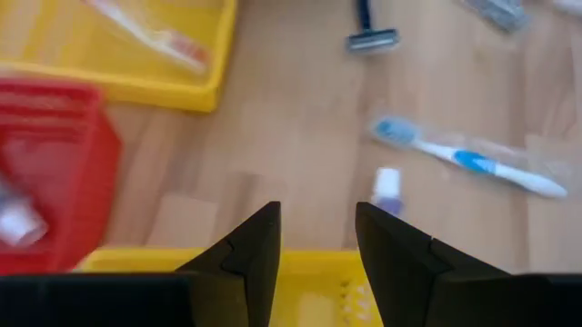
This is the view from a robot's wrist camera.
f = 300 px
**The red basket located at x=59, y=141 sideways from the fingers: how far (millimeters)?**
182 millimeters to the left.

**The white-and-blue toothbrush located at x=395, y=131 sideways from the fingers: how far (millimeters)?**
66 millimeters to the right.

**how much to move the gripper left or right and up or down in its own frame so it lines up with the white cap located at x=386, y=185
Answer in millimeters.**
53 millimeters to the right, 25 millimeters down.

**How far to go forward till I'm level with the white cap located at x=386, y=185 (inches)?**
Approx. 3.4 inches.

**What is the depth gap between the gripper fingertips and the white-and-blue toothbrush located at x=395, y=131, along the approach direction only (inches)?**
Approx. 4.7 inches.

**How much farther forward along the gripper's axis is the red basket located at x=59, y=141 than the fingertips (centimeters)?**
Approx. 11.0 centimeters.

